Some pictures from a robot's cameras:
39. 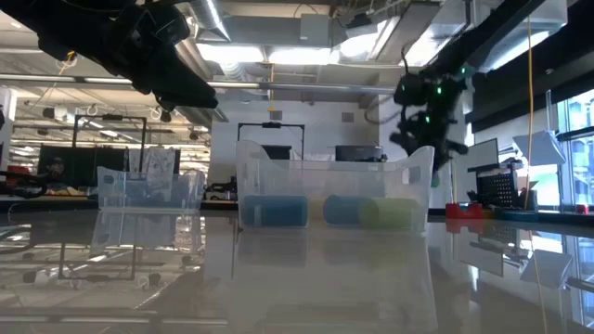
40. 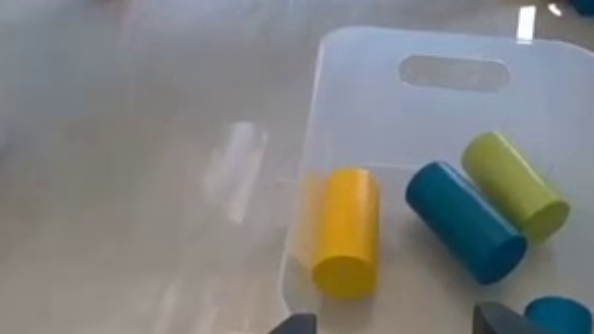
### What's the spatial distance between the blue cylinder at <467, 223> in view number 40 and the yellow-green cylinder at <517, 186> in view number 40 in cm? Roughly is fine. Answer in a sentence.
The blue cylinder at <467, 223> in view number 40 and the yellow-green cylinder at <517, 186> in view number 40 sit about 4 centimeters from each other.

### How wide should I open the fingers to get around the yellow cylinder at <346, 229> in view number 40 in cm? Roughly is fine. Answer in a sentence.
The real width of the yellow cylinder at <346, 229> in view number 40 is roughly 3 centimeters.

